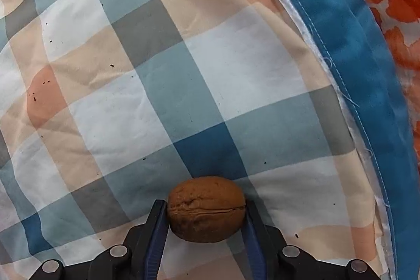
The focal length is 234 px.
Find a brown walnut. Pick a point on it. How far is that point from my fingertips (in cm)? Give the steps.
Where the fingertips would meet: pixel (204, 208), depth ~ 12.9 cm
Brown walnut: pixel (206, 209), depth ~ 10.2 cm
Ahead = object depth - fingertip depth = 10.2 - 12.9 = -2.7 cm
Right of the fingertips ~ 0.0 cm
Down from the fingertips ~ -0.7 cm
Straight-line distance = sqrt(ahead**2 + right**2 + down**2) = sqrt((-2.7)**2 + 0.0**2 + (-0.7)**2) = 2.8 cm
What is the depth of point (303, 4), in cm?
10.5
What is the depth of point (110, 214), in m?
0.13
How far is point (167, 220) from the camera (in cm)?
10.9
